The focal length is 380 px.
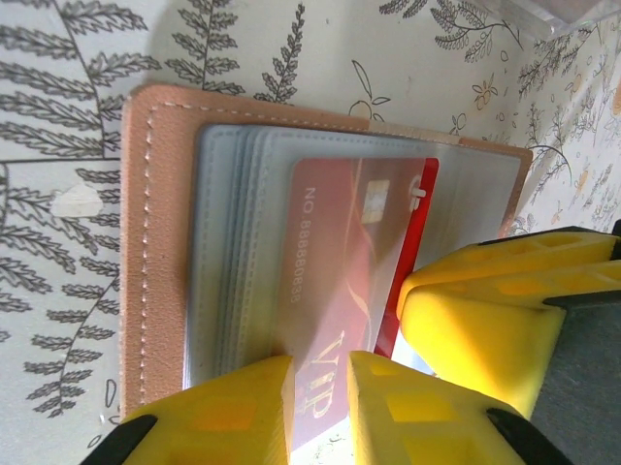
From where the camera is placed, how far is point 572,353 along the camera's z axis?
0.079m

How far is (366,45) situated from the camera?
0.092 metres

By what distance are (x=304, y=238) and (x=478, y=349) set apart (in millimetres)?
50

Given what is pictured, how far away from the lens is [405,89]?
107 mm

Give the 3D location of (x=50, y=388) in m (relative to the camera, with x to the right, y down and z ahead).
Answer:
(-0.050, 0.029, 0.070)

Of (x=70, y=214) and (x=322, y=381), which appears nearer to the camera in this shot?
(x=70, y=214)

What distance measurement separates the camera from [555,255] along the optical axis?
0.363 feet

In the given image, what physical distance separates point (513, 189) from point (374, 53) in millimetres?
101

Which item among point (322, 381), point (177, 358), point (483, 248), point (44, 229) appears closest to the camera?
point (44, 229)

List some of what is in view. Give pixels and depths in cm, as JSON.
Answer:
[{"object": "red card", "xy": [340, 243], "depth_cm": 9.1}]

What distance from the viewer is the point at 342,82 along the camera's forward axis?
91 mm

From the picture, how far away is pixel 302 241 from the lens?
0.082 meters

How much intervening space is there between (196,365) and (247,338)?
1.2 cm

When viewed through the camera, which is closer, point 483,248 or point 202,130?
point 202,130

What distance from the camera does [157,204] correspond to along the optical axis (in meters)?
0.067

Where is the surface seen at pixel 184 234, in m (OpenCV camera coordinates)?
(-0.025, 0.000, 0.073)

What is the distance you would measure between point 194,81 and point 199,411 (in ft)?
0.196

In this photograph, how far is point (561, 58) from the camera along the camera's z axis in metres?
0.169
